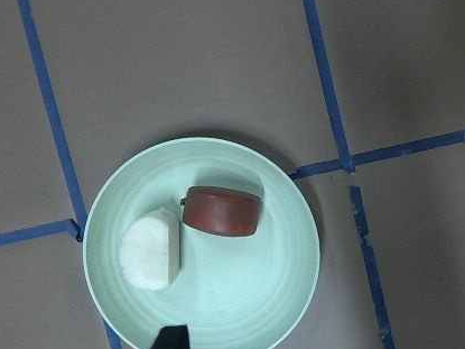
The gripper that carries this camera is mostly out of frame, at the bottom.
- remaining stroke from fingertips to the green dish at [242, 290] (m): 0.295
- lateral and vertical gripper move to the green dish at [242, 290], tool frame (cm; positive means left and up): [7.0, -10.1]
